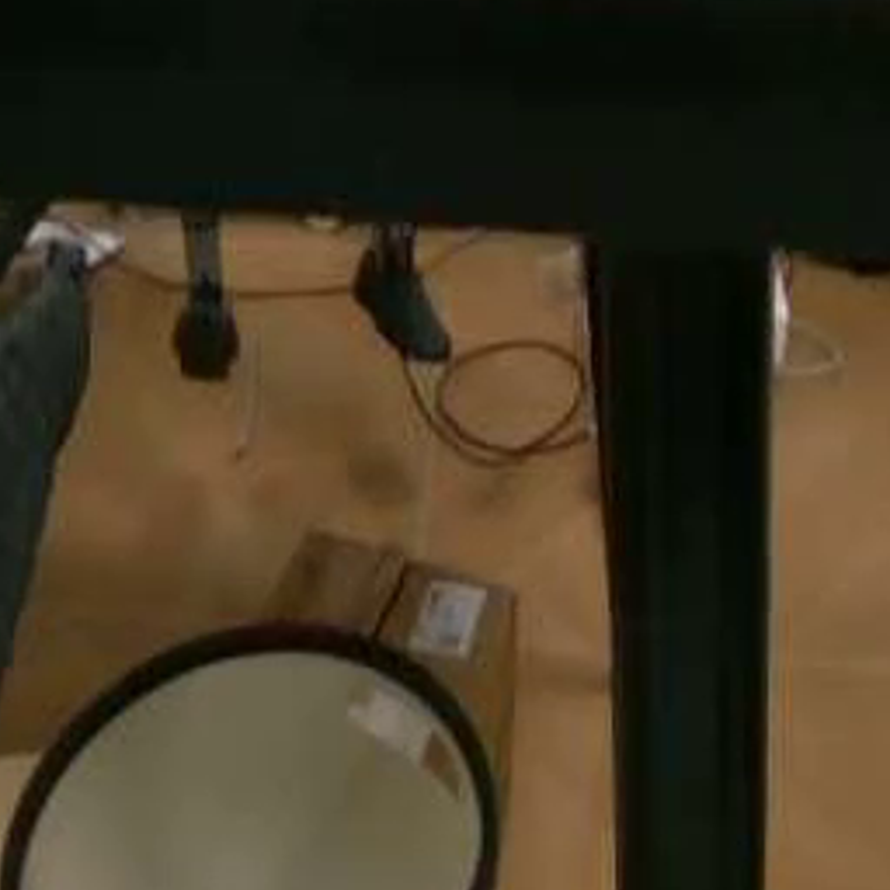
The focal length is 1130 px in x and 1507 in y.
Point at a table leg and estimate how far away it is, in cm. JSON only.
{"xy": [686, 627], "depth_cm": 31.5}
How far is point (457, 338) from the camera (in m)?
1.774
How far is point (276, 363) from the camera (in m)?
1.693
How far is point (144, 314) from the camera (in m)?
1.785
